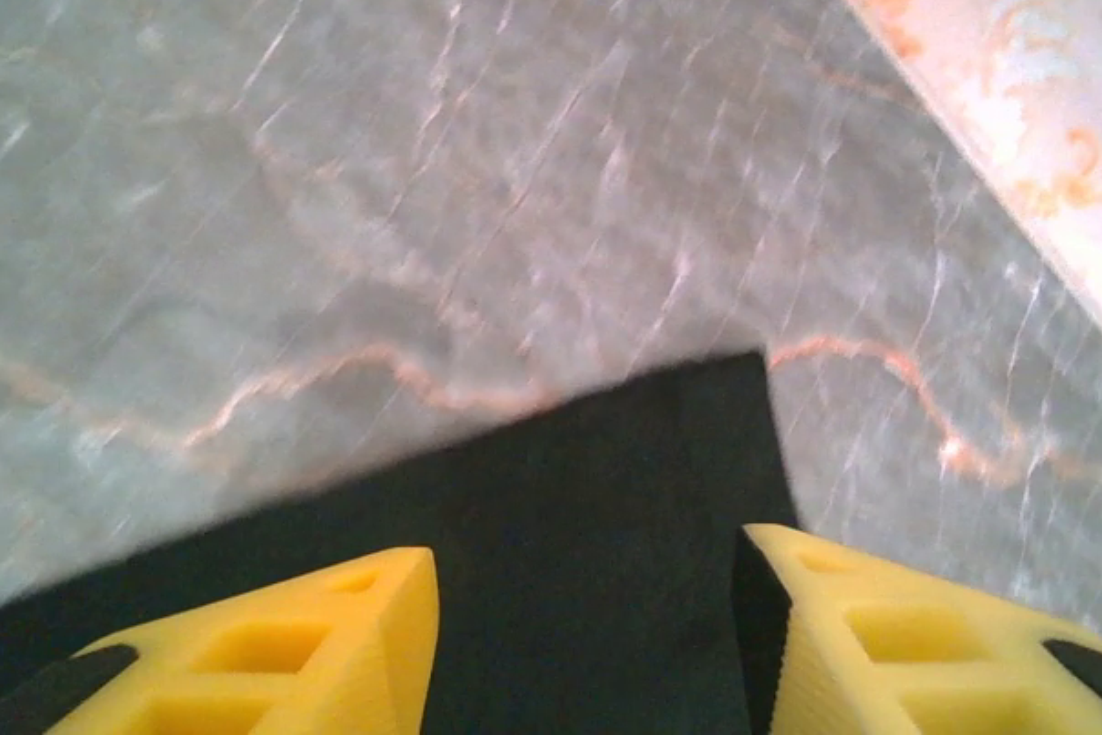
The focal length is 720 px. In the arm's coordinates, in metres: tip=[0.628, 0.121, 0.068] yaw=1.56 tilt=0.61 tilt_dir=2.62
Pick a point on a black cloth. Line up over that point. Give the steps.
Black cloth: at (581, 524)
Spot straight below the gripper: (508, 497)
Error right in the image ≈ 0.014 m
Error up in the image ≈ -0.006 m
Image right, in the arm's axes = (cos(yaw), sin(yaw)) = (cos(1.56), sin(1.56)) = (0.011, 1.000)
Image up, in the arm's axes = (-sin(yaw), cos(yaw)) = (-1.000, 0.011)
Move = error right × image right + error up × image up = 0.014 × (0.011, 1.000) + (-0.006) × (-1.000, 0.011) = (0.006, 0.014) m
Goal = tip + move = (0.628, 0.121) + (0.006, 0.014) = (0.634, 0.135) m
Distance to move = √(0.006² + 0.014²) = 0.015 m
Lined up before moving (within 0.02 m)? 0.015 < 0.02, so yes
